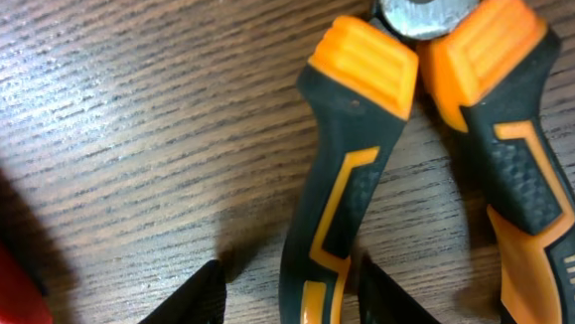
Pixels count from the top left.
Q1. what is distance of point [108, 117] to the camera
(in cm)
A1. 8.2

Q2. How distant is point [35, 84] from point [522, 205]? (in cm)
A2. 11.4

Q3. How far is point [452, 196] from me, looking through this camera? (in cm)
A3. 8.4

Q4. Quick one: depth of point [317, 275]? (in cm)
A4. 7.1

Q5. how far away is point [317, 275] from point [86, 118]
(in cm)
A5. 6.9

Q6. What is the depth value of point [248, 254]? (in cm)
A6. 9.5

Q7. Camera-to-point [86, 118] range? (in cm)
A7. 8.2

Q8. Give me the range from the camera to point [35, 84]. (in cm)
A8. 7.9

